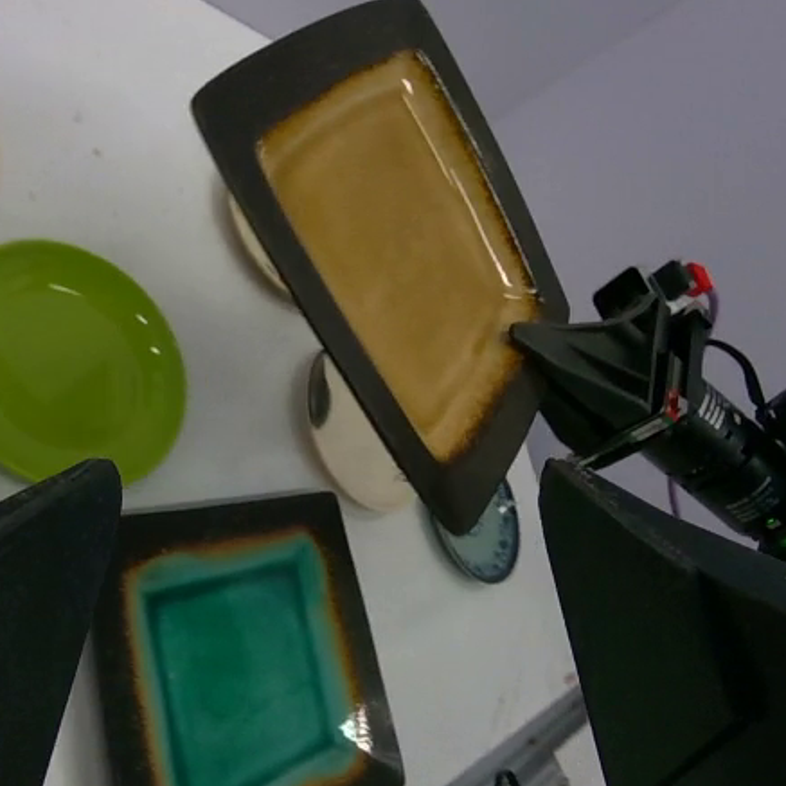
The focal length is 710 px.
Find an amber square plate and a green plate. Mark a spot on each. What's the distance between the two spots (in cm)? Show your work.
Amber square plate: at (351, 141), depth ≈ 28.2 cm
Green plate: at (54, 351), depth ≈ 39.5 cm
Difference in the image plane ≈ 18.4 cm
Depth difference = 39.5 - 28.2 = 11.3 cm
Distance = sqrt(difference in the image plane^2 + depth difference^2) = sqrt(18.4^2 + 11.3^2) = 21.6 cm
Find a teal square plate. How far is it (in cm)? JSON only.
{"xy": [247, 707], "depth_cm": 41.3}
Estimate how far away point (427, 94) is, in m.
0.32
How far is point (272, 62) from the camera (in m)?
0.25
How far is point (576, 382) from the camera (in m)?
0.35
